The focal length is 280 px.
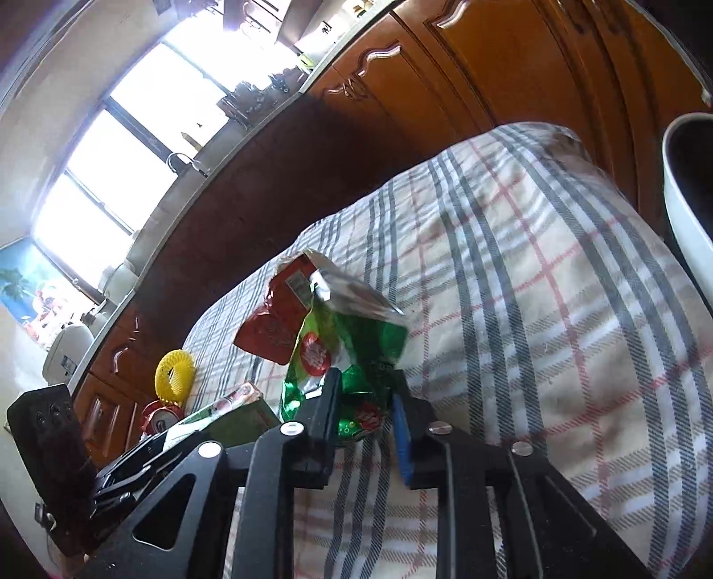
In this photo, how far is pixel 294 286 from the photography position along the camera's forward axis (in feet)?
0.638

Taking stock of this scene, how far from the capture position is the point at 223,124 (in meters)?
1.375

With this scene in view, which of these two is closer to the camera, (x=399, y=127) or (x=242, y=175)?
(x=399, y=127)

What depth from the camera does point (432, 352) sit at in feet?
0.469

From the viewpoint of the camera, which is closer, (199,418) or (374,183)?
(199,418)

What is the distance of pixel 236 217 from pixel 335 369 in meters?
1.383

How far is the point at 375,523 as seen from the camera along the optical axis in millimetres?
103

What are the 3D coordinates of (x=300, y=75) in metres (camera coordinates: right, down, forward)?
(-0.399, -1.482, 1.271)

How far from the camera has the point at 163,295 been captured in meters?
1.230

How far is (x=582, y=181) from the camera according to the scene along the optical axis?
110 millimetres

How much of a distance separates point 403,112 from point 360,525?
104.3 cm

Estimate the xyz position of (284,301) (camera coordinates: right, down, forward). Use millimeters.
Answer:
(-56, -3, 193)

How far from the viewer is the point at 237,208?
4.053ft

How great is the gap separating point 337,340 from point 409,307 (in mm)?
66

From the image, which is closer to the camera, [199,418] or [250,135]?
[199,418]

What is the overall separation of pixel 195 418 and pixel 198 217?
1346 millimetres

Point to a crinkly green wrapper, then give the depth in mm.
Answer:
(343, 352), 122 mm

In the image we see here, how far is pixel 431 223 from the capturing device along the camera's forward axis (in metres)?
0.204

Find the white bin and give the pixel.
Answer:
[684,209]
